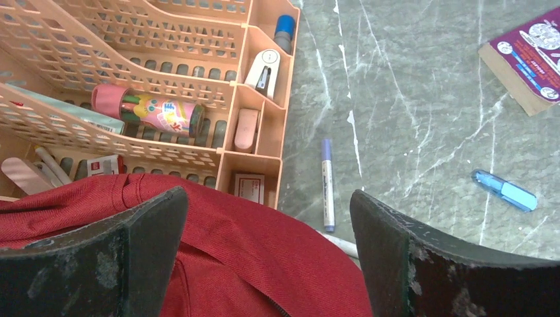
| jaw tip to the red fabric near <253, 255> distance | 66 millimeters. |
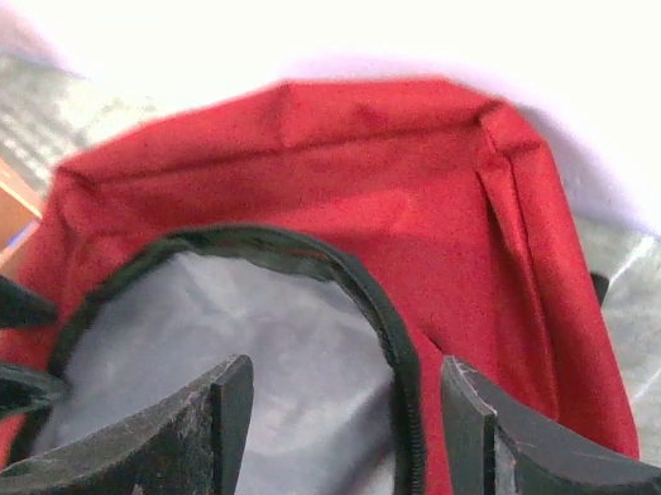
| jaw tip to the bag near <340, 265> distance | 53 millimeters. |
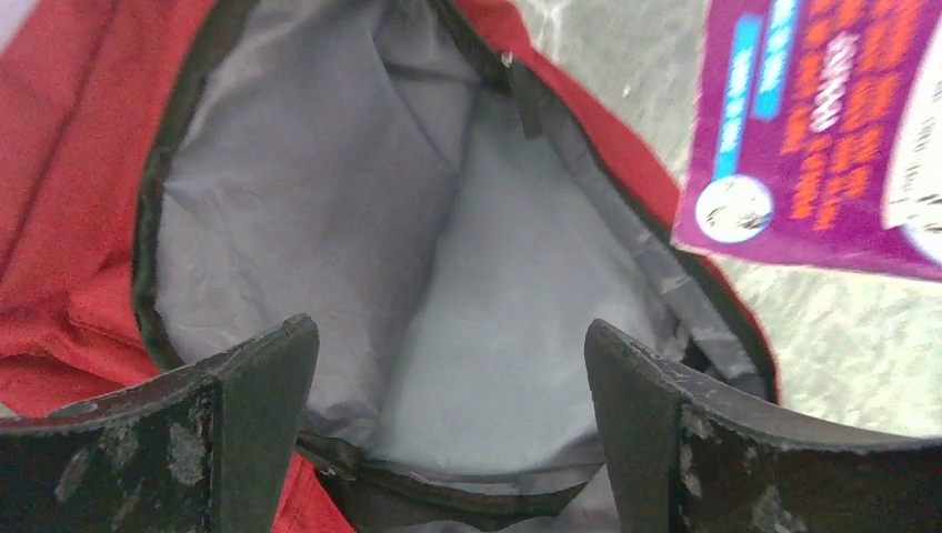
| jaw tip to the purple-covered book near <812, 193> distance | 118 millimeters. |
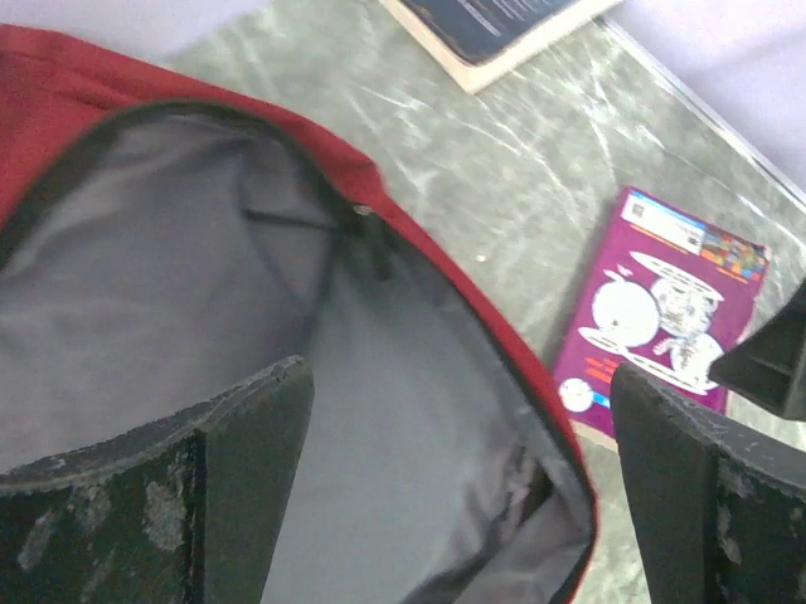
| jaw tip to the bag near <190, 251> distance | 201 millimeters. |
